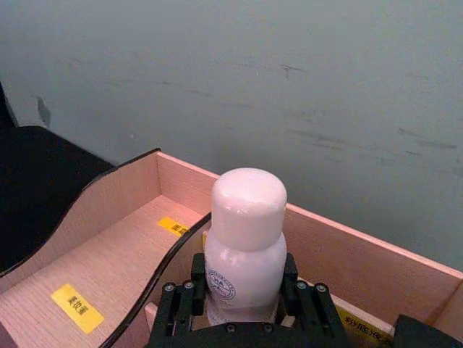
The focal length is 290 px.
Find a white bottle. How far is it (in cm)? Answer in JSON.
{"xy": [244, 248], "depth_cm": 12.2}
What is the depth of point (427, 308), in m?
0.187
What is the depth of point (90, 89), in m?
0.496
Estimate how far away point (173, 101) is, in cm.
37.9
